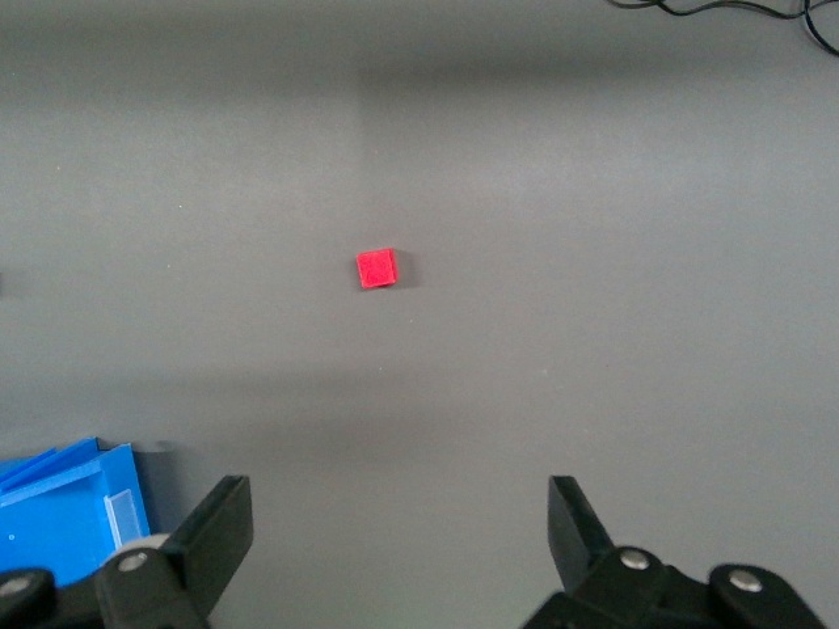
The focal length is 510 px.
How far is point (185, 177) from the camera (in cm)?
57.2
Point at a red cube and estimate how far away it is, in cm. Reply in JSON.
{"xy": [376, 265], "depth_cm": 56.3}
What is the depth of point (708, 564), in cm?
60.9
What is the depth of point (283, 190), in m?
0.57
